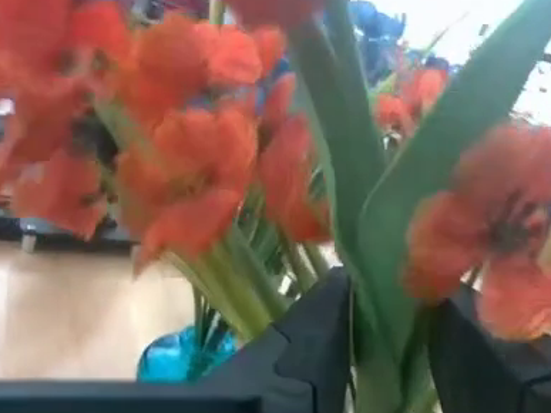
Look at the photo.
Input: How far does the camera sit from the spot at (x=333, y=304)?
Output: roughly 3.2 in
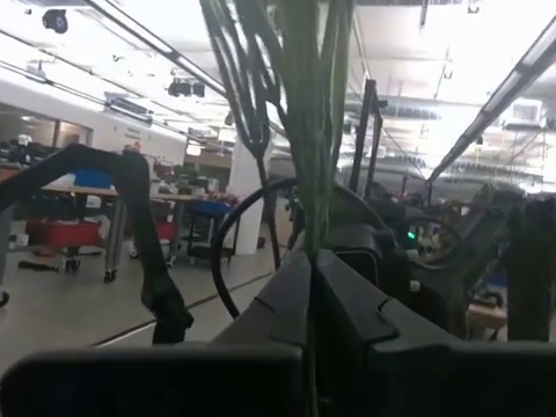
Input: How far does the camera sit from the spot at (x=286, y=53)?
Output: roughly 4.1 in
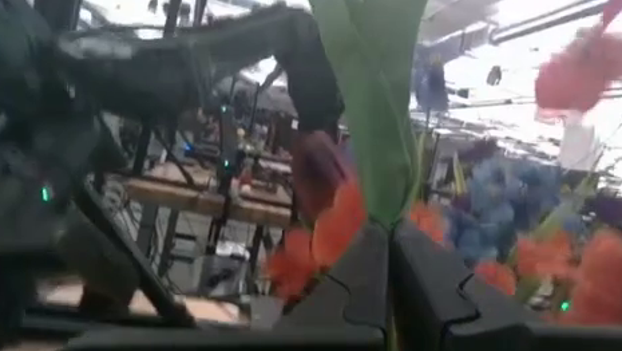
Input: How far does the camera sit from the spot at (x=87, y=113)?
Output: roughly 11.4 in
